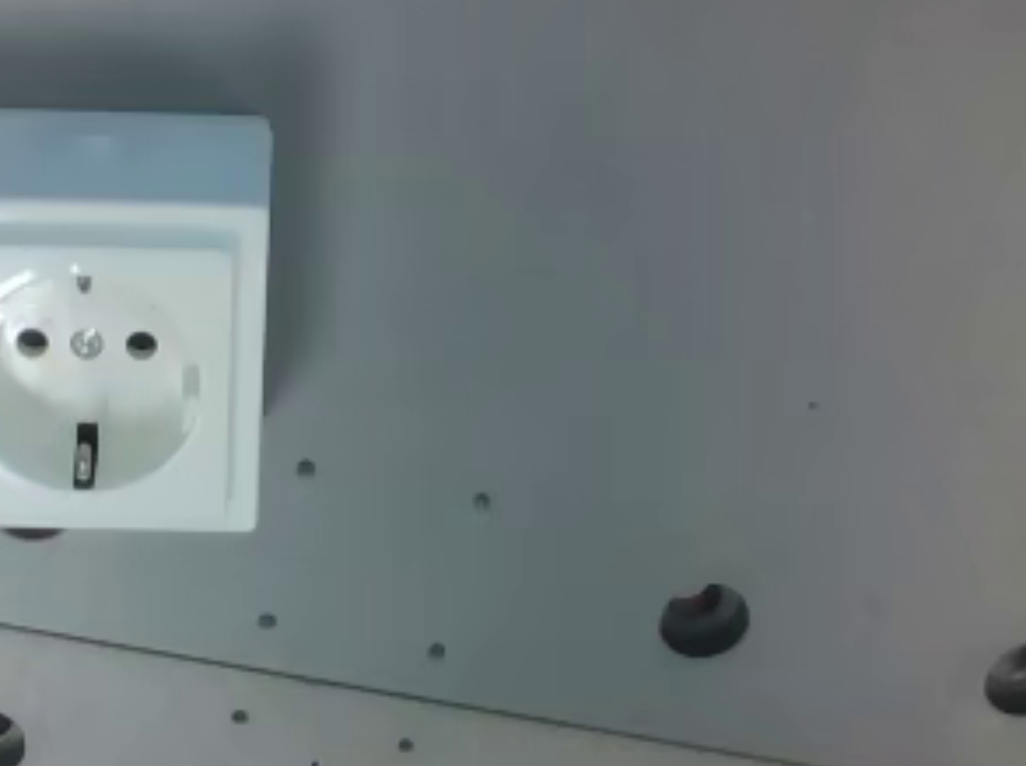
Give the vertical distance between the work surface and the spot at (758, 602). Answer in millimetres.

0

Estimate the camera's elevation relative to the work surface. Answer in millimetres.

358

